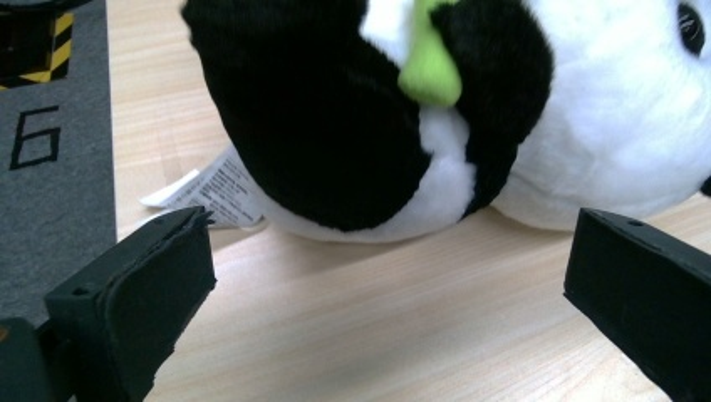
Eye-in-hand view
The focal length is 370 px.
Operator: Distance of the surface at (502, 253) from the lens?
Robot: 0.194 metres
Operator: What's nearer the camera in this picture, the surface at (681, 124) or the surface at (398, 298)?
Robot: The surface at (681, 124)
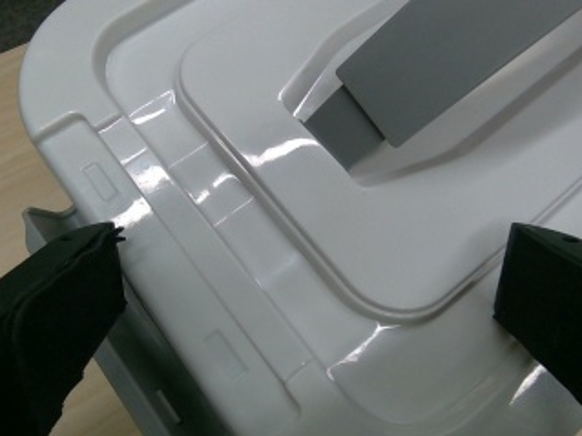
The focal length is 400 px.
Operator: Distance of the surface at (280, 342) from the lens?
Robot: 0.086 metres
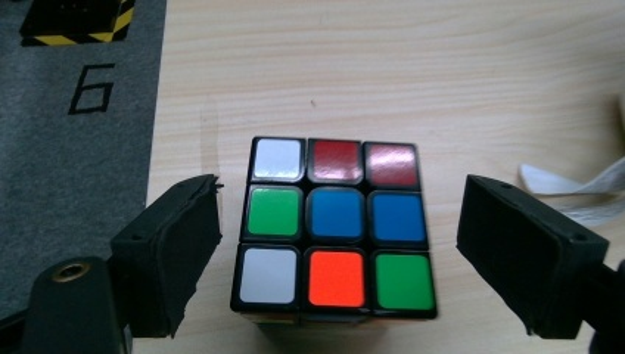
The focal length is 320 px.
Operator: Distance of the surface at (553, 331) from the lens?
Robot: 0.068 metres
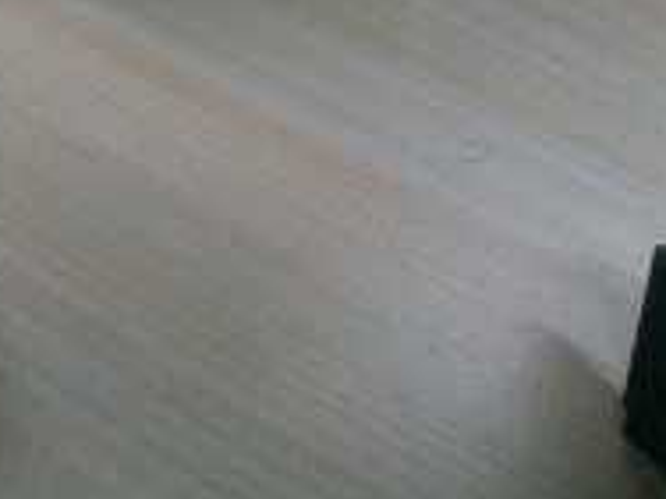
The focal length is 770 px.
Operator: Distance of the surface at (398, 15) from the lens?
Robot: 0.129 metres
